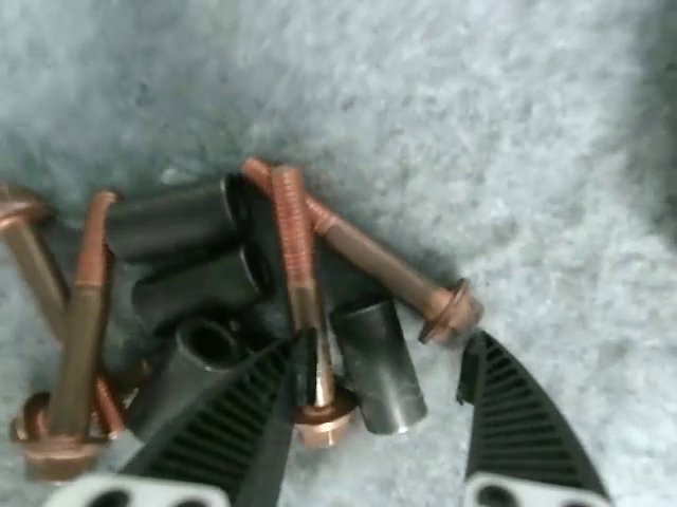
Do you know how wide the black sleeve is?
A. 2.4 inches
B. 1.3 inches
C. 0.8 inches
C
distance camera the bolt
A. 3.4 inches
B. 5.0 inches
C. 7.4 inches
D. 10.9 inches
B
How long is the black sleeve in actual size?
A. 0.4 inches
B. 2.5 inches
C. 0.8 inches
D. 1.4 inches
D
From where this photo was taken, how far away is the black sleeve?
A. 2.9 inches
B. 4.9 inches
B
